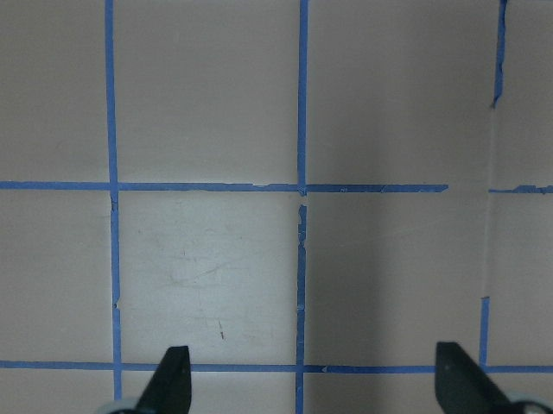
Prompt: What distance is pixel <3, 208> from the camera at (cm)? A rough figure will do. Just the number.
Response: 51

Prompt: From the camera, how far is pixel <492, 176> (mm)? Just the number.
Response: 505

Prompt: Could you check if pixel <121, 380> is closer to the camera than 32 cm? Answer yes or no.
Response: no

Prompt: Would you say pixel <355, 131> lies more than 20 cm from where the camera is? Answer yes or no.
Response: yes

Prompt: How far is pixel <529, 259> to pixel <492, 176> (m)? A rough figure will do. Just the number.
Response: 0.12

